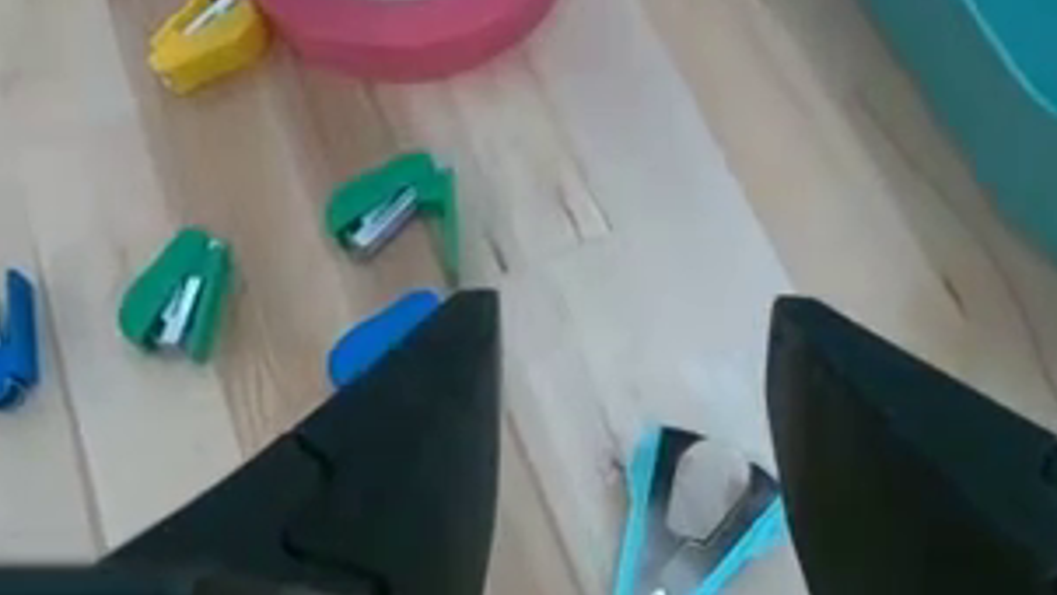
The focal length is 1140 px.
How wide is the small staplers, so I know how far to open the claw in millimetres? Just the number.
28

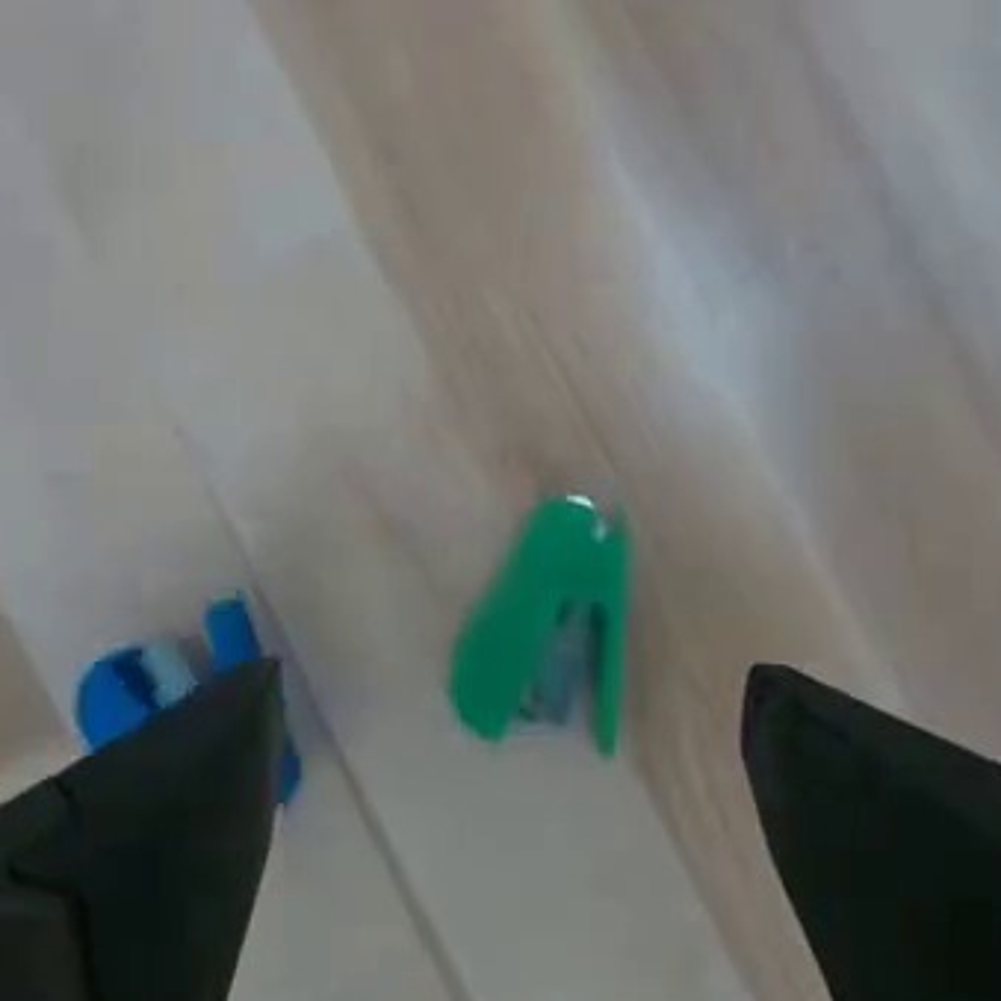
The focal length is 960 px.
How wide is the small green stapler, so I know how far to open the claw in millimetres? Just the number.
25

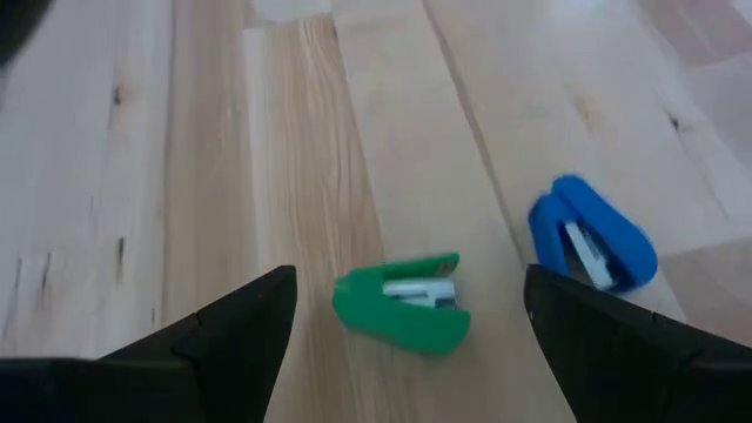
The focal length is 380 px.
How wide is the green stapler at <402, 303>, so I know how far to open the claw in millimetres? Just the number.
33

